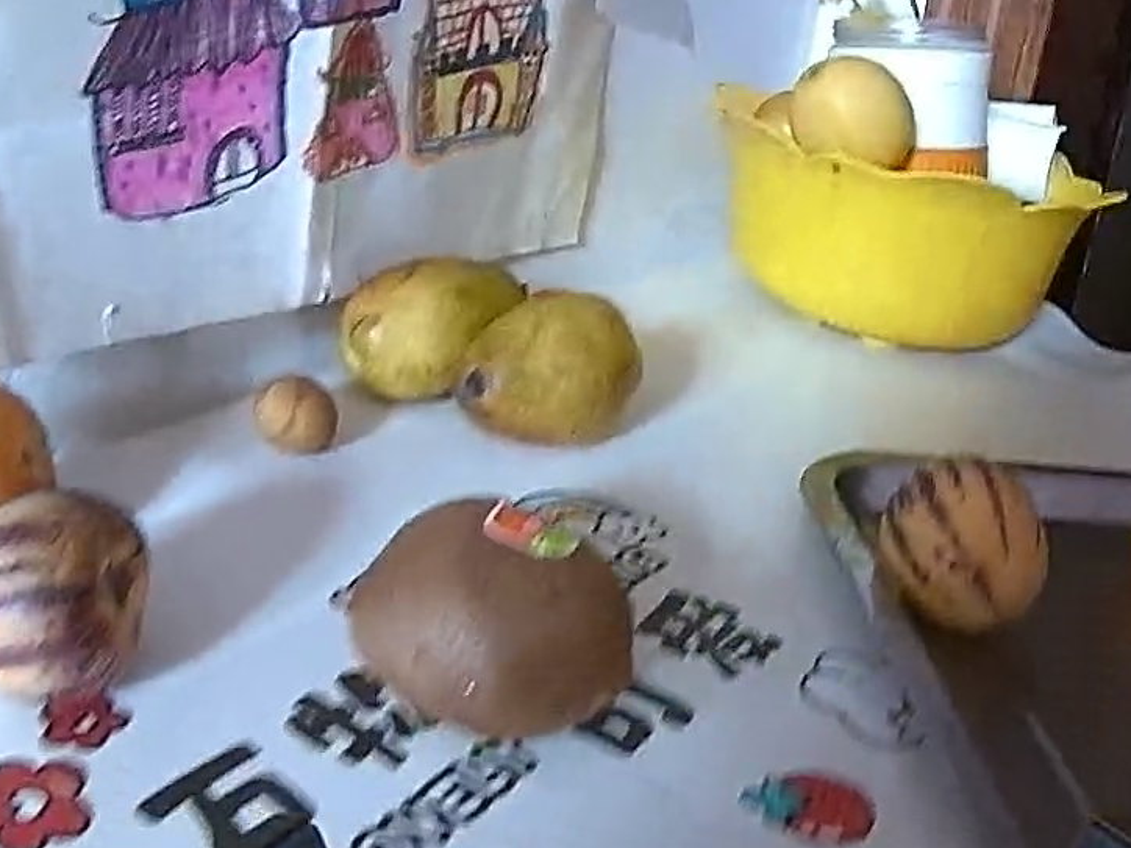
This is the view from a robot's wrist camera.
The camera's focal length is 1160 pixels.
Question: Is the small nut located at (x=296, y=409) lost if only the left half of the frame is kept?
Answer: No.

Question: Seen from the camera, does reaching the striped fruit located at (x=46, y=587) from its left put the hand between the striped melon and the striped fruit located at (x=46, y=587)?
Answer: No.

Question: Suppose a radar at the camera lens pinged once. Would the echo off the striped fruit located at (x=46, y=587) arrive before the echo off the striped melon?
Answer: Yes.

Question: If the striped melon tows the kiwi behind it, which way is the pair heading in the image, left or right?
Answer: Right.

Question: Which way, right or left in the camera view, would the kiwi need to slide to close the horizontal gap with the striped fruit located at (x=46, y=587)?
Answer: Left.

